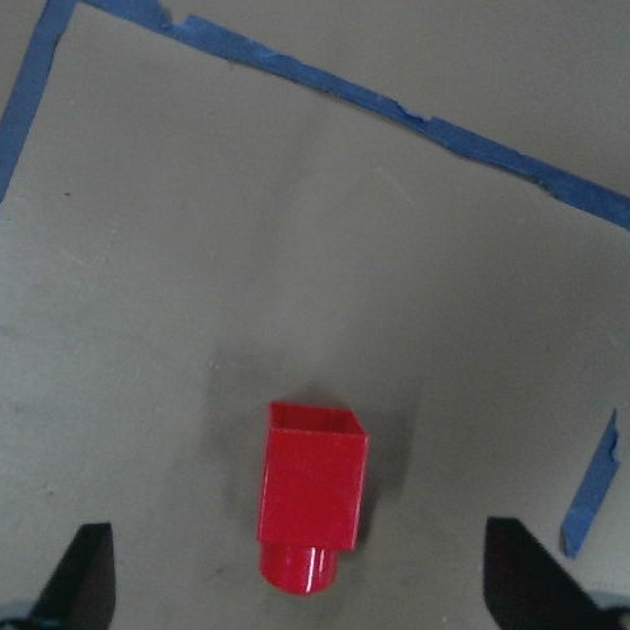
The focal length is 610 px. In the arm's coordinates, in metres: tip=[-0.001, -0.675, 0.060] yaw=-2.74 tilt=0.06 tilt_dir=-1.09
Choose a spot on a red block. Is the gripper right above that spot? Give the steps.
Red block: at (316, 452)
Going straight down, the gripper lands at: (291, 502)
Offset right in the picture ~ 0.008 m
Offset up in the picture ~ 0.016 m
Picture right, in the arm's axes = (cos(yaw), sin(yaw)) = (cos(-2.74), sin(-2.74)) = (-0.920, -0.391)
Picture up, in the arm's axes = (-sin(yaw), cos(yaw)) = (0.391, -0.920)
Move = offset right * picture right + offset up * picture up = 0.008 * (-0.920, -0.391) + 0.016 * (0.391, -0.920) = (-0.001, -0.018) m
Target = tip + move = (-0.001, -0.675) + (-0.001, -0.018) = (-0.002, -0.693) m
Distance to move = sqrt((-0.001)**2 + (-0.018)**2) = 0.018 m
Lined up (within 0.02 m)? 0.018 < 0.02, so yes
